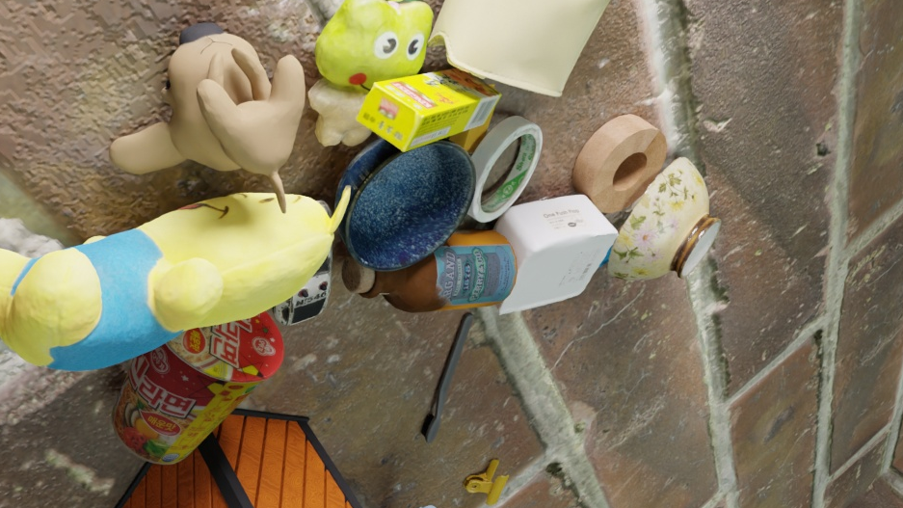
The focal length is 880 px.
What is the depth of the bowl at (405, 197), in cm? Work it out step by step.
Endpoints: (336, 195), (474, 195)
Actual span ~ 10.4 cm
Apparent span = 474 - 336 = 138 px
Distance from the camera = focal length * actual span / apparent span = 880 * 10.4 / 138 = 66.3 cm
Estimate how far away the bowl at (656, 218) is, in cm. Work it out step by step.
Endpoints: (696, 167), (610, 275)
Actual span ~ 14.0 cm
Apparent span = sqrt((696 - 610)**2 + (275 - 167)**2) = 138 px
Distance from the camera = focal length * actual span / apparent span = 880 * 14.0 / 138 = 89.3 cm
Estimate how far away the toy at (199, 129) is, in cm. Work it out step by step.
Endpoints: (108, 147), (284, 192)
Actual span ~ 10.8 cm
Apparent span = sqrt((284 - 108)**2 + (192 - 147)**2) = 182 px
Distance from the camera = focal length * actual span / apparent span = 880 * 10.8 / 182 = 52.2 cm
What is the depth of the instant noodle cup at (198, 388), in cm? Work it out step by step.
Endpoints: (129, 449), (268, 313)
Actual span ~ 14.0 cm
Apparent span = sqrt((268 - 129)**2 + (449 - 313)**2) = 194 px
Distance from the camera = focal length * actual span / apparent span = 880 * 14.0 / 194 = 63.5 cm
